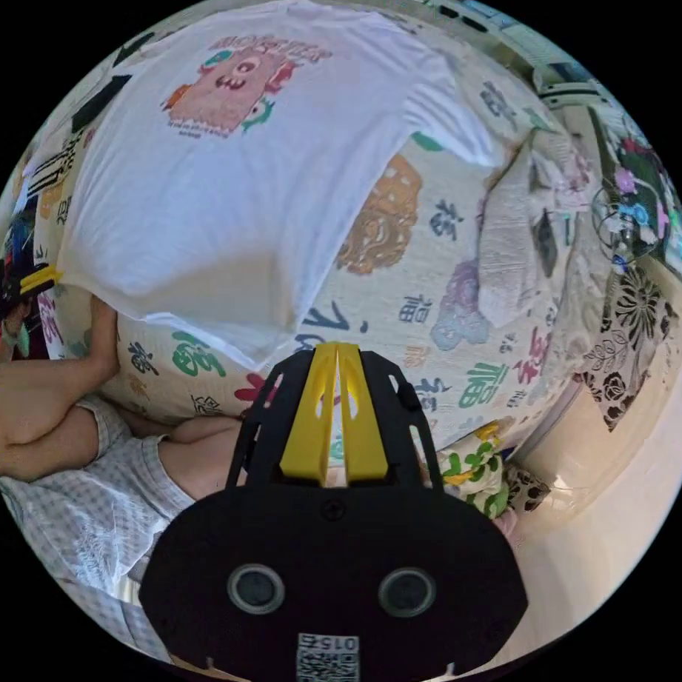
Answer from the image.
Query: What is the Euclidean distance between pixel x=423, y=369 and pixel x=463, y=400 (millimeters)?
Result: 206 millimeters.
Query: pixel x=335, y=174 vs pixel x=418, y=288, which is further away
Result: Pixel x=418, y=288.
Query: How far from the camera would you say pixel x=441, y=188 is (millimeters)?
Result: 254 millimeters.
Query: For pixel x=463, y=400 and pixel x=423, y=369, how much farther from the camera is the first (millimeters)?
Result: 85 millimeters.
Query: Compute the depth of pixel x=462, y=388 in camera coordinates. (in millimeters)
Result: 472 millimeters.
